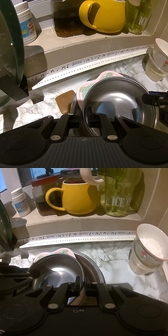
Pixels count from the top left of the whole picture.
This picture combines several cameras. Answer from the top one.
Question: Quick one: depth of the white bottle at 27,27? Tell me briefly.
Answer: 142 mm or so.

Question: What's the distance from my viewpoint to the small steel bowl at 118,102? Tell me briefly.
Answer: I'd estimate 173 mm.

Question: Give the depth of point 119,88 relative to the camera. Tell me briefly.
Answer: The depth is 175 mm.

